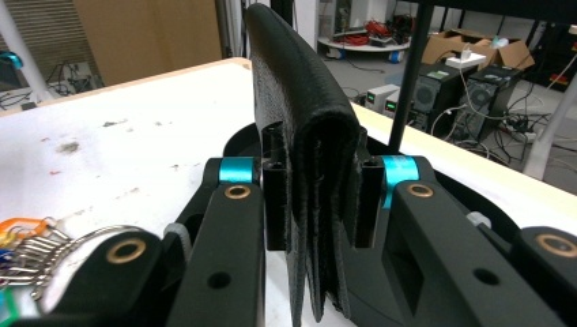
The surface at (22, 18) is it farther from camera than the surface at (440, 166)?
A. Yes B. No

A.

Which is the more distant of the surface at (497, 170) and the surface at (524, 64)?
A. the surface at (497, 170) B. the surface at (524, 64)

B.

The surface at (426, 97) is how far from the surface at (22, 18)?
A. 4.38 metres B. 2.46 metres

B.

